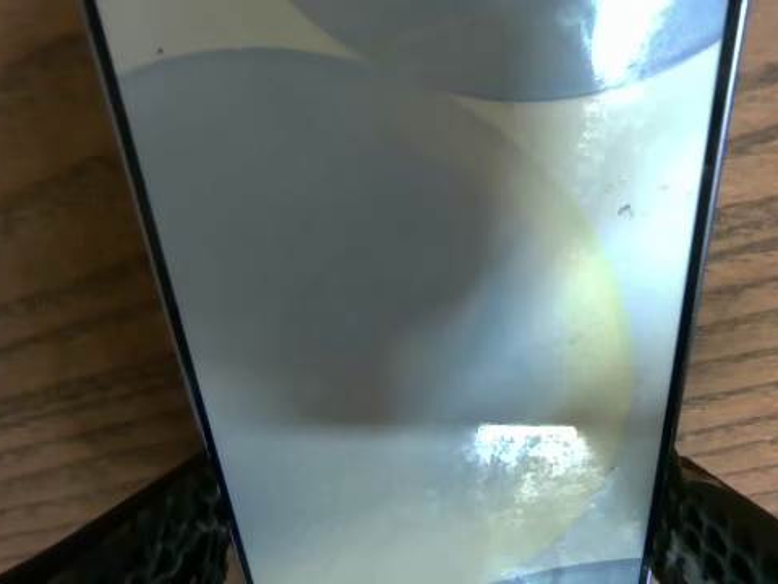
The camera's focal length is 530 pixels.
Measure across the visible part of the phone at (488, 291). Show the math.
Physical span ≈ 7.3 cm
Edge pixels: (161, 291), (697, 291)
Apparent span = 697 - 161 = 536 px
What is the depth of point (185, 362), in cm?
7.4
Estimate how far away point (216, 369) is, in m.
0.07
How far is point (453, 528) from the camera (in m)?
0.09
